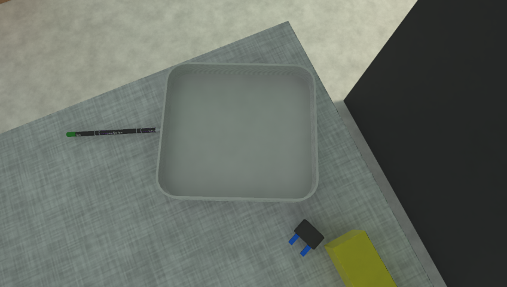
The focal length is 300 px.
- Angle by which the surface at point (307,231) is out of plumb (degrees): 90
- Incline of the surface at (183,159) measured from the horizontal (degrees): 0
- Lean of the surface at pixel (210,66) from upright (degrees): 3
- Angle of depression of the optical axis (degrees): 76
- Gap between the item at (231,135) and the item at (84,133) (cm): 0.8
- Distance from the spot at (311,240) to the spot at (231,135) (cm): 19.3
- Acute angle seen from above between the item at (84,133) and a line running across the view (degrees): 3
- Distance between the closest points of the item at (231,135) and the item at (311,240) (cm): 2.6
